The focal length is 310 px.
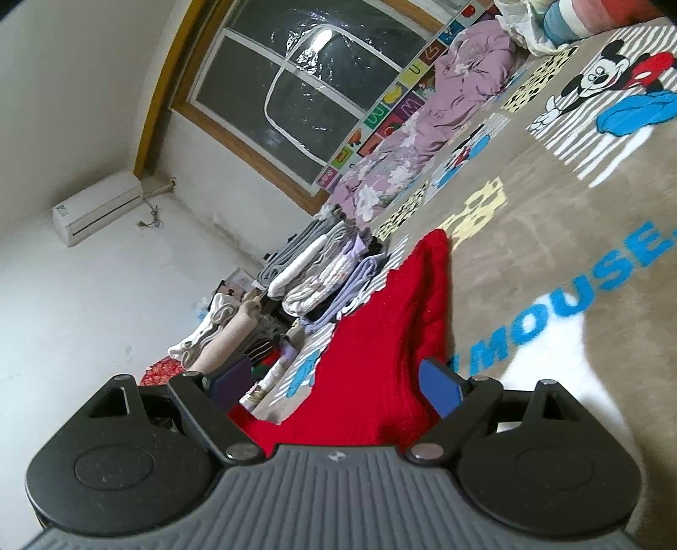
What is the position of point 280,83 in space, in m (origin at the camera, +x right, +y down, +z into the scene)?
(-0.347, -1.293, 1.694)

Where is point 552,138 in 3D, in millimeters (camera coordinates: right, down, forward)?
(264, -178, 283)

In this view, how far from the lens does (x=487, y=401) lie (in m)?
0.07

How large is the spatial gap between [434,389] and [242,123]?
7.583 ft

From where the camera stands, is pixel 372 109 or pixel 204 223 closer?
pixel 372 109

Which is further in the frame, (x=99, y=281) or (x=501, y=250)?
(x=99, y=281)

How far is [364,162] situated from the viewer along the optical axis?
1.67m

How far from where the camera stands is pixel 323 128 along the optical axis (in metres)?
1.78

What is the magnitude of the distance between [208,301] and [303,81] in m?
1.56

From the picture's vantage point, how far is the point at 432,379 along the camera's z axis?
11.2cm

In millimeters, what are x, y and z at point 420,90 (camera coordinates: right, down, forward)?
(466, -1053, 1425)

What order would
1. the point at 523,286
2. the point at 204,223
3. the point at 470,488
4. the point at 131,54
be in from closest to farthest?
the point at 470,488 → the point at 523,286 → the point at 131,54 → the point at 204,223

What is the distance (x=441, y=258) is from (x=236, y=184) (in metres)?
2.23

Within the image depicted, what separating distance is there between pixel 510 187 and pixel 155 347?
79.51 inches

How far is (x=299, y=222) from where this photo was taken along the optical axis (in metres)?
2.23

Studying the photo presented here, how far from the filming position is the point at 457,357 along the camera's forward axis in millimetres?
208

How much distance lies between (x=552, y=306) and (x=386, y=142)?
1.65 meters

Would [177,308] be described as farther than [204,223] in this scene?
No

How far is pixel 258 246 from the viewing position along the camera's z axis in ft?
8.20

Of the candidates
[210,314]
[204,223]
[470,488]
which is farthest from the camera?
[204,223]

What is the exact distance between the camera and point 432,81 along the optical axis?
53.94 inches

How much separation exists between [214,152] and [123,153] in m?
0.89

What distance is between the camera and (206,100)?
6.403 ft
